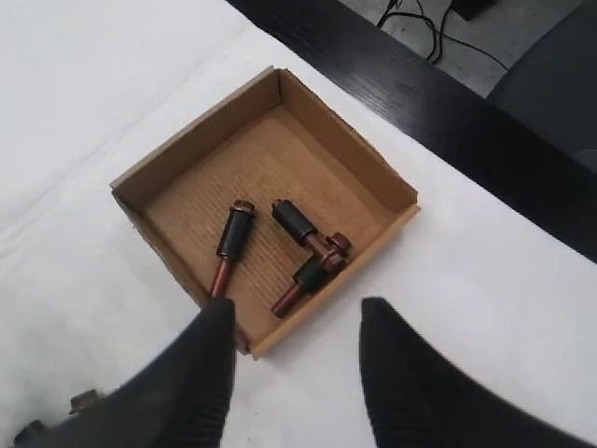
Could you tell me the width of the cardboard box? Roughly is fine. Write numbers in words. sixteen centimetres
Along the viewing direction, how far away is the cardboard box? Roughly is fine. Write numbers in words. thirty-four centimetres
